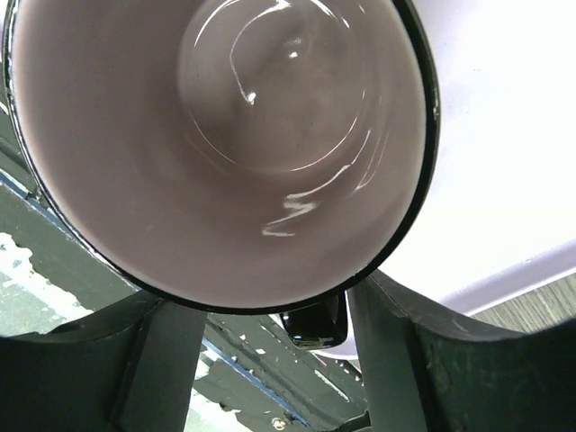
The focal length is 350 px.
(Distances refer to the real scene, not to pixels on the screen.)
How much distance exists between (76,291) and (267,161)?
0.547ft

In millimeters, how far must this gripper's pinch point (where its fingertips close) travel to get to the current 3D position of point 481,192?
97

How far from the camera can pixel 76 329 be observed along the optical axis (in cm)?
7.2

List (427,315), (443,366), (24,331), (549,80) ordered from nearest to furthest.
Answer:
1. (443,366)
2. (427,315)
3. (549,80)
4. (24,331)

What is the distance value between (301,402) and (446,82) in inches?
8.86

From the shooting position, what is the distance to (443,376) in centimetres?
6.0

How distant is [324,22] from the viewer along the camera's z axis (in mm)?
128

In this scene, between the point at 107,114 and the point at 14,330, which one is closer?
the point at 107,114

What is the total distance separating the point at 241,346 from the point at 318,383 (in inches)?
2.37

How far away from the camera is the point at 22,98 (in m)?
0.07

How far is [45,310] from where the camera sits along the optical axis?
0.24 metres

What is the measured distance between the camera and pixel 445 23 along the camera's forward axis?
12.9 centimetres

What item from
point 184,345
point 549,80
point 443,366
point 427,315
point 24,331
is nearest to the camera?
point 443,366

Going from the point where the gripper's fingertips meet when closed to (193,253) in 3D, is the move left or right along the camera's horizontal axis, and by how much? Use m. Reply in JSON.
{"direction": "left", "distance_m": 0.023}

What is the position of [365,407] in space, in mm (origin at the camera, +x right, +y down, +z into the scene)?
(59, 133, 250)

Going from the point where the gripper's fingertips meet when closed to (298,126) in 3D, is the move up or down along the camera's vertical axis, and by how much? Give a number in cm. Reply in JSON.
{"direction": "up", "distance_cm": 5.5}

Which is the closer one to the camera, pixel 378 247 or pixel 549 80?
pixel 378 247

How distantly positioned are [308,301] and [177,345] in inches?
1.67

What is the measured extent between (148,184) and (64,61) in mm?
38

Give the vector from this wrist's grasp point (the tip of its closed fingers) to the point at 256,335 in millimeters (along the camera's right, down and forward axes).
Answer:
(-15, 56, 78)

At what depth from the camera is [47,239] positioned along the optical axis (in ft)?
0.68

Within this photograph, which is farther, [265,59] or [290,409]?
[290,409]

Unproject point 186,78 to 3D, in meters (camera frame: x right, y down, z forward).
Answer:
(-0.036, -0.053, 0.131)

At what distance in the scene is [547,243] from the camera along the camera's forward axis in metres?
0.17

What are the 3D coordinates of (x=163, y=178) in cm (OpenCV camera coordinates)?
(-3.9, -1.3, 11.4)

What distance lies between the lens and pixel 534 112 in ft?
0.46
